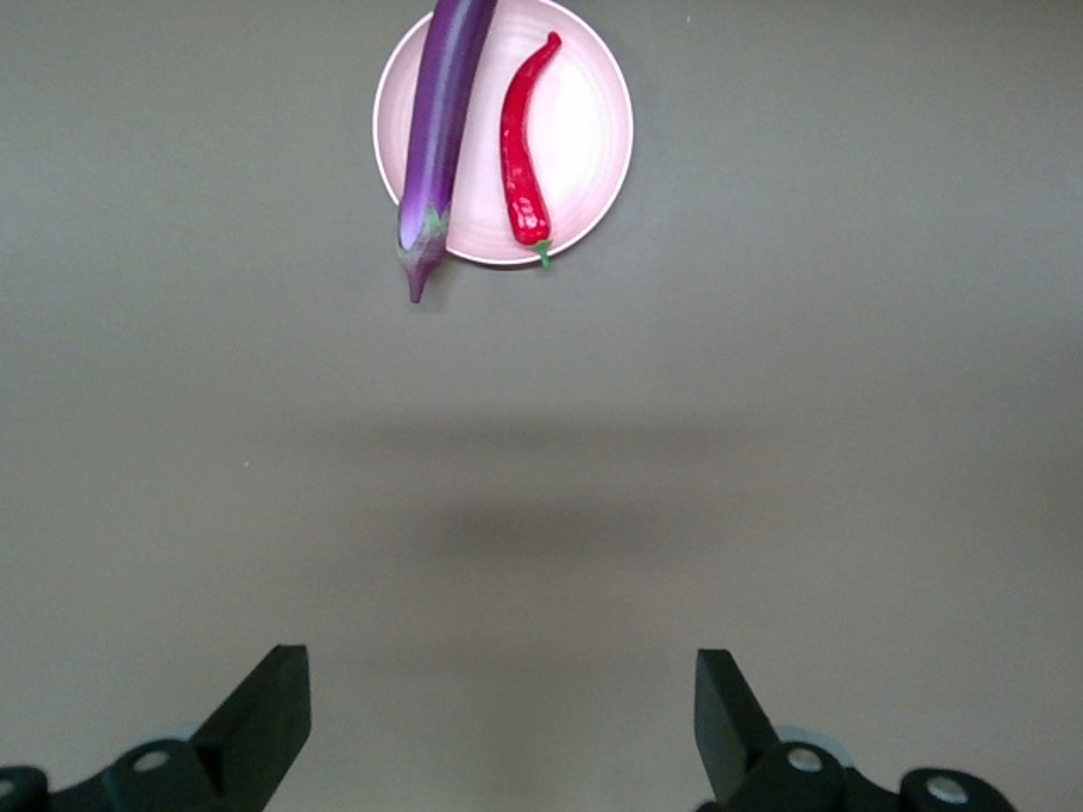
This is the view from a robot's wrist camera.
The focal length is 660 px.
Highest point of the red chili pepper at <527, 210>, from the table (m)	0.027
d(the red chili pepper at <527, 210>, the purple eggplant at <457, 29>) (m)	0.133
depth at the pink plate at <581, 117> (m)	0.515
